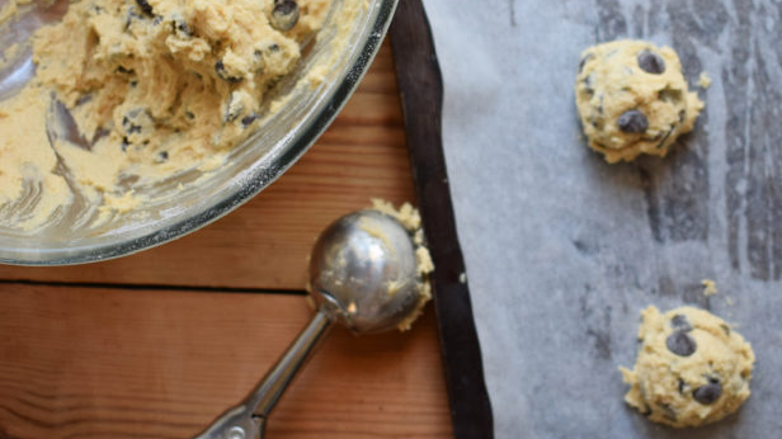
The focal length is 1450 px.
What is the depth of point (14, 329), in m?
0.520
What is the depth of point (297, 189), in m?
0.520
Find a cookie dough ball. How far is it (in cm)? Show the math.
Location: (634, 99)
Opposite edges: (584, 53), (675, 138)
Size in pixels = √((675 - 584)² + (138 - 53)²) = 125 px
True size ≈ 4.3 cm
Depth = focal length · true size / size in pixels = 1450 · 4.3 / 125 = 49.9 cm
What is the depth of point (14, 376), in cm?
52.0
